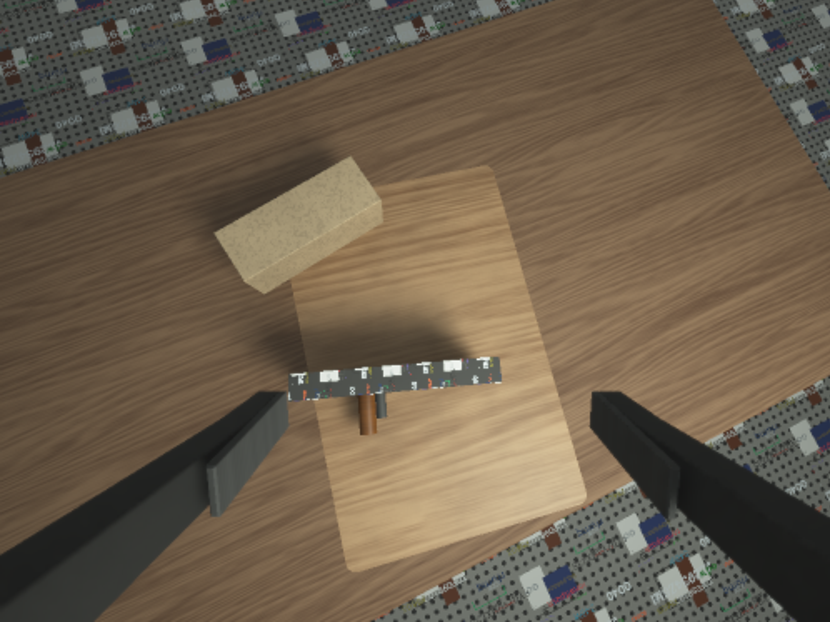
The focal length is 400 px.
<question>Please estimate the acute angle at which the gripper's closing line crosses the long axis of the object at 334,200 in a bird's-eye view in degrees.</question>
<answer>34 deg</answer>
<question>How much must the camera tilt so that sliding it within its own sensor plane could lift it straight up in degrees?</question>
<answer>81 deg</answer>
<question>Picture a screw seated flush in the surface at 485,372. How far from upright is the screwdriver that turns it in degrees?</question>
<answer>0 deg</answer>
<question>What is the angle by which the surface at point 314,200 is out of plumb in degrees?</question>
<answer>90 deg</answer>
